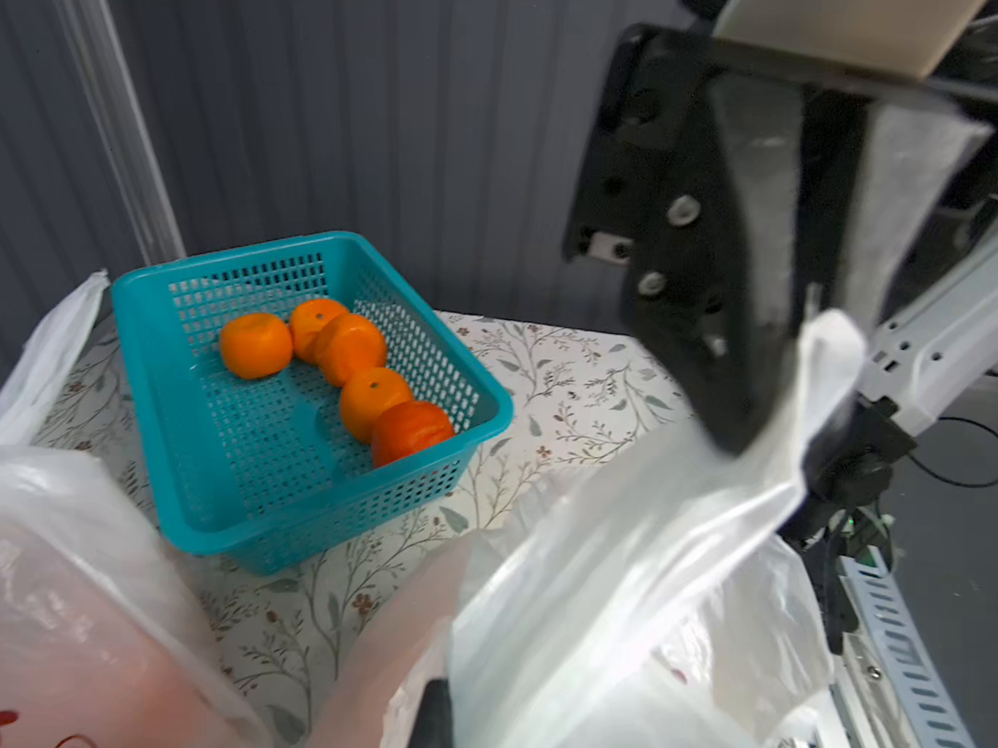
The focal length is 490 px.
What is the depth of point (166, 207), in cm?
67.8
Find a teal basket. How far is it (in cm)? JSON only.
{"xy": [266, 483], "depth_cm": 45.5}
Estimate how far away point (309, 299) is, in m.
0.59
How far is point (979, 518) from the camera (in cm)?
48.5
